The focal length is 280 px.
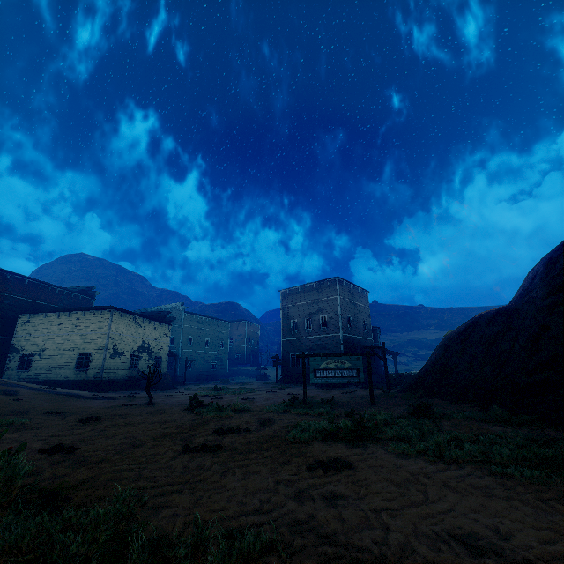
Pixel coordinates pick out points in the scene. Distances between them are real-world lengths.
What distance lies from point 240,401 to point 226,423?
6.25 meters

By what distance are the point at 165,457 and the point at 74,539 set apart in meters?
2.68

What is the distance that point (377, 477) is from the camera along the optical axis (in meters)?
4.00

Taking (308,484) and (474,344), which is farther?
(474,344)

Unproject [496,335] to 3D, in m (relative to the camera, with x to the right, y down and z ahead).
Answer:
(8.07, 2.01, 10.61)

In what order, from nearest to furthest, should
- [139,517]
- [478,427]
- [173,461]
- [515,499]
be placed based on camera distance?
[139,517] → [515,499] → [173,461] → [478,427]

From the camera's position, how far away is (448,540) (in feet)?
8.27

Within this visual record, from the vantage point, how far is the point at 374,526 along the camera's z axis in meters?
2.80

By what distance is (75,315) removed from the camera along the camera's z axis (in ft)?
86.0

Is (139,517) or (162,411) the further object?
(162,411)

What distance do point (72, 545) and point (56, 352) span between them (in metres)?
29.8

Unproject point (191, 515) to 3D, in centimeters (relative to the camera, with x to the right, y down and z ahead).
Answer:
(-95, 247, 298)

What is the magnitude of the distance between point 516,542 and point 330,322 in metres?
27.9

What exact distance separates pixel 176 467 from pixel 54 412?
30.9 ft

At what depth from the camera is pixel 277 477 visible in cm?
402

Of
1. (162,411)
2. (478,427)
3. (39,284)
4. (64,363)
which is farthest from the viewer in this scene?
(39,284)

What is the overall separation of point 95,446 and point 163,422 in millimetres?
2909

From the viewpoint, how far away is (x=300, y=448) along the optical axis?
18.1 feet

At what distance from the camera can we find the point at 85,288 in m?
38.4

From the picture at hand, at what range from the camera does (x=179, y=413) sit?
34.7 feet

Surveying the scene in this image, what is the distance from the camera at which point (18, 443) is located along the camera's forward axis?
20.6 ft

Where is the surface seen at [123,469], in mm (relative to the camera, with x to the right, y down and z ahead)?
(-2533, 2999, 4516)

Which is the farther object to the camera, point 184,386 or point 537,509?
point 184,386
